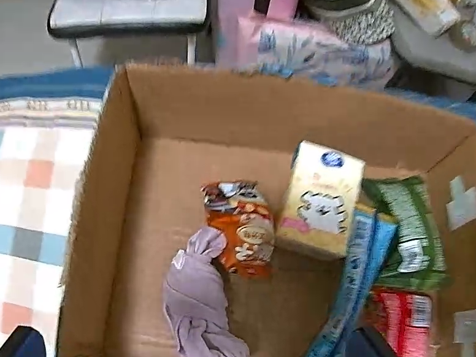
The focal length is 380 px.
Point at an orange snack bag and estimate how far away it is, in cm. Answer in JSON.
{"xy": [243, 230], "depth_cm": 28.1}
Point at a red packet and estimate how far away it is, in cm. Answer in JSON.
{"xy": [402, 321], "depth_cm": 27.0}
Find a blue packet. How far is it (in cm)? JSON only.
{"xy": [350, 293], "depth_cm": 27.7}
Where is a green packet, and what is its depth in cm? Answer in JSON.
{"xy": [411, 224], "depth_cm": 28.2}
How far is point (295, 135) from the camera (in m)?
0.333
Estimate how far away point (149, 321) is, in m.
0.306
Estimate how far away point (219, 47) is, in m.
1.037
